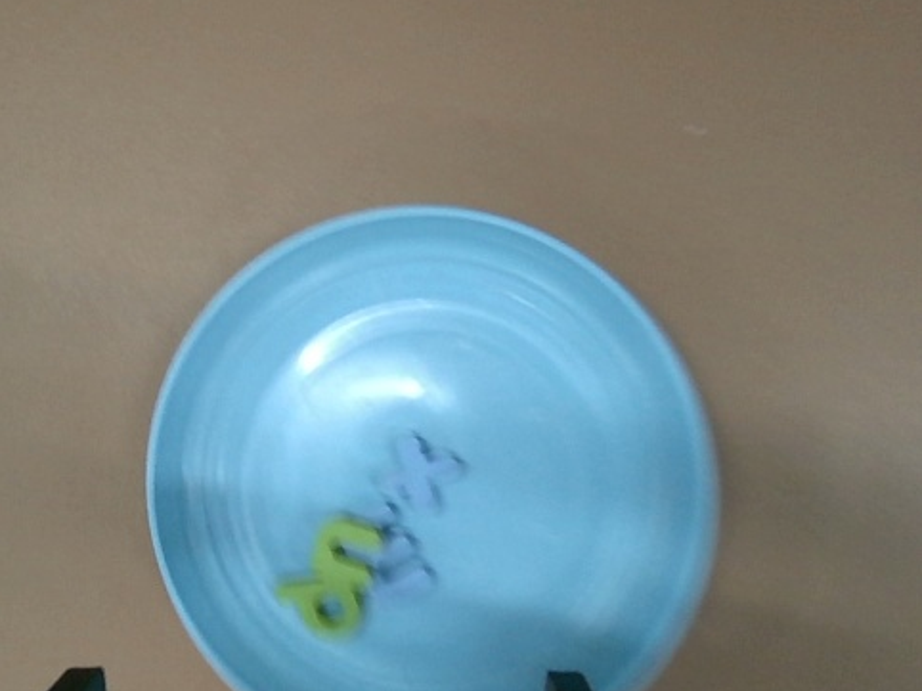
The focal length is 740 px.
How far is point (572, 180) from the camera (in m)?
0.268
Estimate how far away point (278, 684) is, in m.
0.283
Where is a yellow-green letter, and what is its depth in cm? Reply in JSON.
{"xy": [333, 579], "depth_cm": 28.4}
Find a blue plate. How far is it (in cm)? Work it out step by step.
Location: (559, 345)
Endpoints: (184, 625), (676, 352)
Span in the image = sqrt((676 - 184)**2 + (625 - 352)**2) = 563 px
Actual span ~ 20.0 cm
Distance from the camera = focal length * actual span / span in the image = 740 * 20.0 / 563 = 26.3 cm
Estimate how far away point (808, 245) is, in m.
0.256
